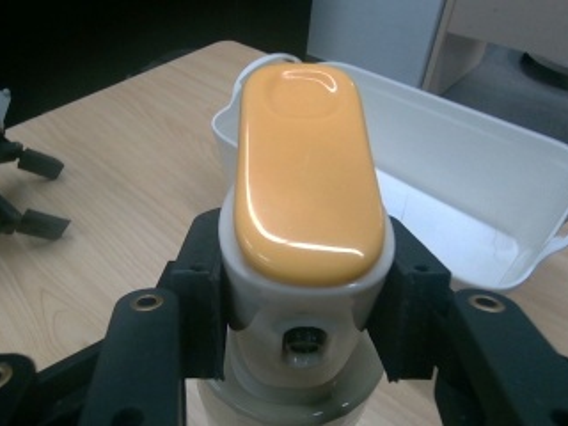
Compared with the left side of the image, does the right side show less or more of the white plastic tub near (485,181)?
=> more
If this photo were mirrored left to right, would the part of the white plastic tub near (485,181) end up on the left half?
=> yes
